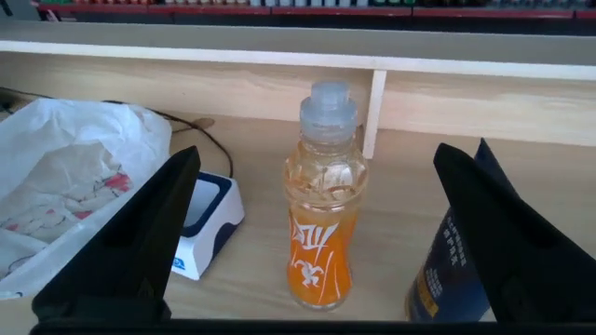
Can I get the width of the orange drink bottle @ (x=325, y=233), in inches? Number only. 2.3
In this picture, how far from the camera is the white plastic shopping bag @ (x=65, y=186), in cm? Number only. 48.7
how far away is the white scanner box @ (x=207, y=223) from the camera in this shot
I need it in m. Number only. 0.337
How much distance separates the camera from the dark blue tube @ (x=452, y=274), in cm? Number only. 22.2
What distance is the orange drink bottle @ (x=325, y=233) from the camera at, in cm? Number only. 24.5
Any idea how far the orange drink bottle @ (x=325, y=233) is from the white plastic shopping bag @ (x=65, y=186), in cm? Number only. 46.6
